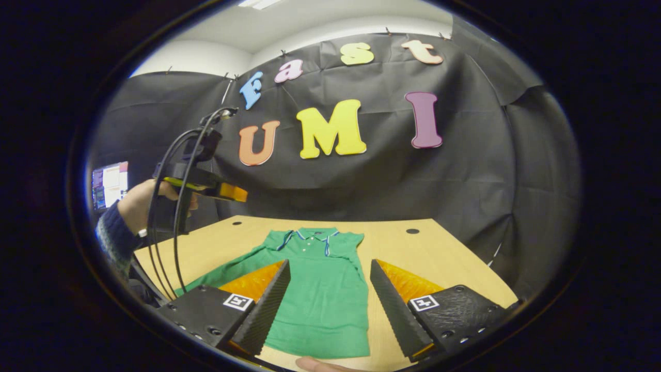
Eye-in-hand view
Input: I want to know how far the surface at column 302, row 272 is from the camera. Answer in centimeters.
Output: around 39.2 cm
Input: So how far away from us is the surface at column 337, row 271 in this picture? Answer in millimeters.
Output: around 390 mm
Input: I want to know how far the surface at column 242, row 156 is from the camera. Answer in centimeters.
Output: around 92.2 cm
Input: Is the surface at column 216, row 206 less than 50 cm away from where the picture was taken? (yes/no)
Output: no
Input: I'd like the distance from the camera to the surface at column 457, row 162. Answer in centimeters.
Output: around 59.2 cm
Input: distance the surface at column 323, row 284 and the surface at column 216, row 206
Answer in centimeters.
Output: around 102.9 cm
